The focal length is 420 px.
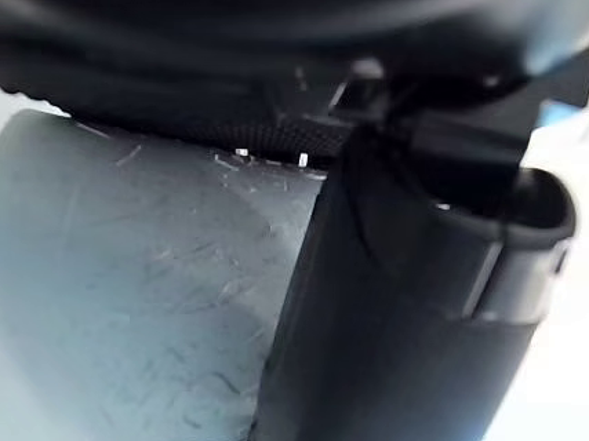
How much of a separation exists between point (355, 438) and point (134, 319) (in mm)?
46

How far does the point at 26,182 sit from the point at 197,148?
32mm

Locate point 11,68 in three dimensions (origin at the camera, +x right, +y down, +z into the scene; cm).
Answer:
(-3.8, -2.0, 5.7)

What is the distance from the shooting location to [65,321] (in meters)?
0.077

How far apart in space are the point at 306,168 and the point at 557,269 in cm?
5.2

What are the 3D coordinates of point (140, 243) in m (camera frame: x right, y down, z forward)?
(-0.030, 0.004, 0.079)

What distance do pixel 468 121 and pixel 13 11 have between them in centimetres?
5.5

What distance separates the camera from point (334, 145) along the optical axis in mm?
79

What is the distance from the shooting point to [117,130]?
81 mm

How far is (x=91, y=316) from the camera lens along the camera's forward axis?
0.254ft

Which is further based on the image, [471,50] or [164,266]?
[164,266]

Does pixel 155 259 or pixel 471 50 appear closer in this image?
pixel 471 50

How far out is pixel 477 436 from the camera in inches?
2.52

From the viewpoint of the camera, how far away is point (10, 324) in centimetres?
7.5

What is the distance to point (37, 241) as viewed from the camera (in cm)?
7.6

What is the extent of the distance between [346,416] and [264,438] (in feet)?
0.063

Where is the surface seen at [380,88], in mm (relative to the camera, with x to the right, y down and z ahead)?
(11, -17, 56)

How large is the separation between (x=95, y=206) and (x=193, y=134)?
23mm

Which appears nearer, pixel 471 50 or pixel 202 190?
pixel 471 50

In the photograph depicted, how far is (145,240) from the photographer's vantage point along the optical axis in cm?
8.0

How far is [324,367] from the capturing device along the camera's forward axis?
0.063 meters
